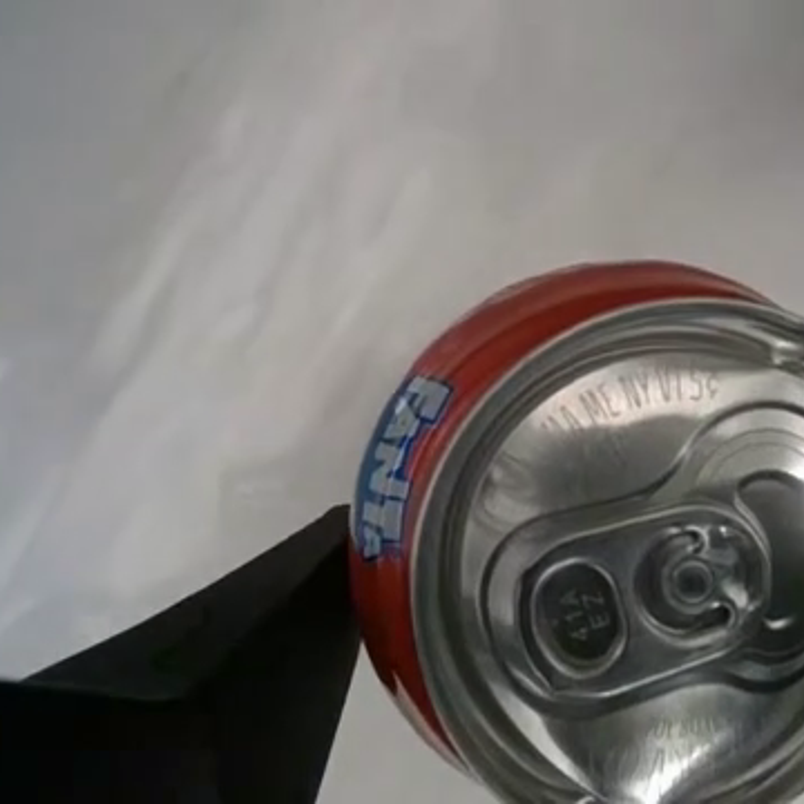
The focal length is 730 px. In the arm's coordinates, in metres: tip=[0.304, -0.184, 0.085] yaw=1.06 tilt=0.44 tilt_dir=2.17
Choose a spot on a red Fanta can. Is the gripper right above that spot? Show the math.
Red Fanta can: at (648, 537)
Going straight down, the gripper lands at: (575, 534)
Error right in the picture: about -0.004 m
Error up in the picture: about 0.005 m
Picture right, in the arm's axes = (cos(yaw), sin(yaw)) = (cos(1.06), sin(1.06)) = (0.489, 0.872)
Picture up, in the arm's axes = (-sin(yaw), cos(yaw)) = (-0.872, 0.489)
Move = error right * picture right + error up * picture up = -0.004 * (0.489, 0.872) + 0.005 * (-0.872, 0.489) = (-0.006, -0.001) m
Goal = tip + move = (0.304, -0.184) + (-0.006, -0.001) = (0.298, -0.185) m
Length of the move = sqrt((-0.006)^2 + (-0.001)^2) = 0.006 m
Lined up (within 0.02 m)? 0.006 < 0.02, so yes
